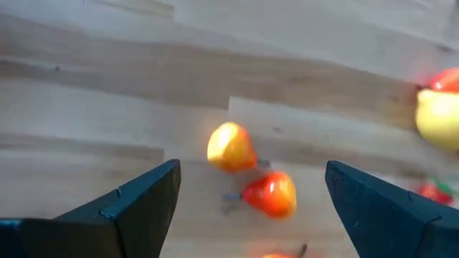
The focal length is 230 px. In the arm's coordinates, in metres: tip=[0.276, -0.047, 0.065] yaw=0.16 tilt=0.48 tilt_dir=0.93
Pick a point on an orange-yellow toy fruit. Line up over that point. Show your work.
Orange-yellow toy fruit: at (232, 154)
Where the gripper would land: (229, 161)
Offset right in the image ≈ 0.001 m
Offset up in the image ≈ 0.004 m
Image right, in the arm's axes = (cos(yaw), sin(yaw)) = (cos(0.16), sin(0.16)) = (0.987, 0.159)
Image up, in the arm's axes = (-sin(yaw), cos(yaw)) = (-0.159, 0.987)
Move = offset right · image right + offset up · image up = 0.001 · (0.987, 0.159) + 0.004 · (-0.159, 0.987) = (0.000, 0.004) m
Goal = tip + move = (0.276, -0.047) + (0.000, 0.004) = (0.276, -0.043) m
Length of the move = √(0.000² + 0.004²) = 0.004 m
Lined up before the move (within 0.02 m)? 0.004 < 0.02, so yes
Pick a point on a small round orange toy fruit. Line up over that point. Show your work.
Small round orange toy fruit: at (270, 193)
Where the gripper would land: (229, 161)
Offset right in the image ≈ 0.028 m
Offset up in the image ≈ -0.023 m
Image right, in the arm's axes = (cos(yaw), sin(yaw)) = (cos(0.16), sin(0.16)) = (0.987, 0.159)
Image up, in the arm's axes = (-sin(yaw), cos(yaw)) = (-0.159, 0.987)
Move = offset right · image right + offset up · image up = 0.028 · (0.987, 0.159) + (-0.023) · (-0.159, 0.987) = (0.031, -0.018) m
Goal = tip + move = (0.276, -0.047) + (0.031, -0.018) = (0.307, -0.065) m
Length of the move = √(0.031² + (-0.018)²) = 0.036 m
Lined up before the move (within 0.02 m)? 0.036 ≥ 0.02, so no
